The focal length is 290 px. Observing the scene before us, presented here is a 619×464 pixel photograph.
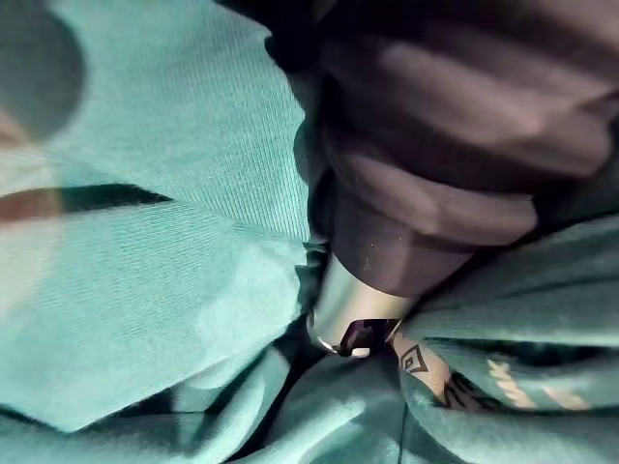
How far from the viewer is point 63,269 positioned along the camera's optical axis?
60mm

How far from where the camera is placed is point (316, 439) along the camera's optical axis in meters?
0.080

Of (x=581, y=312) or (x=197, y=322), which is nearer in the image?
(x=581, y=312)

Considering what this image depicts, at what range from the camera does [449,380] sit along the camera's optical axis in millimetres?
69

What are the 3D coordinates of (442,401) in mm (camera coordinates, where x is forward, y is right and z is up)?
(70, 30, -39)

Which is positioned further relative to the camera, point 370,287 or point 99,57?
point 370,287

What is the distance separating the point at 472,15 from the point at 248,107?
41mm

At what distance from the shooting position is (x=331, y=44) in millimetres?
57

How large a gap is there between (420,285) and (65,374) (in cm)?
8.1

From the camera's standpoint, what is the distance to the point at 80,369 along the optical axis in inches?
2.44

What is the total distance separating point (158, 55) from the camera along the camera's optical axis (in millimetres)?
55

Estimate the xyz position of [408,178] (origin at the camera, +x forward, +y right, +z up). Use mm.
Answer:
(61, 19, 13)

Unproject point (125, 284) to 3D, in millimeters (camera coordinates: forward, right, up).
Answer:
(63, -42, -10)

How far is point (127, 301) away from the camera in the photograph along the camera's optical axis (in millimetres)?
63

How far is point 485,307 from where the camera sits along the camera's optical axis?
0.062 meters

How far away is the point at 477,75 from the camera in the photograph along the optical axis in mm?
48

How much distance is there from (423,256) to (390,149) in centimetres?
2.5

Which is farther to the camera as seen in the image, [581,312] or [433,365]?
[433,365]

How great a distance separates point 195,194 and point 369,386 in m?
0.070

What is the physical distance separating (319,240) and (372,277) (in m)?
0.017

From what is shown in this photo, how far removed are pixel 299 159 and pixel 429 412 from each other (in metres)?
0.067
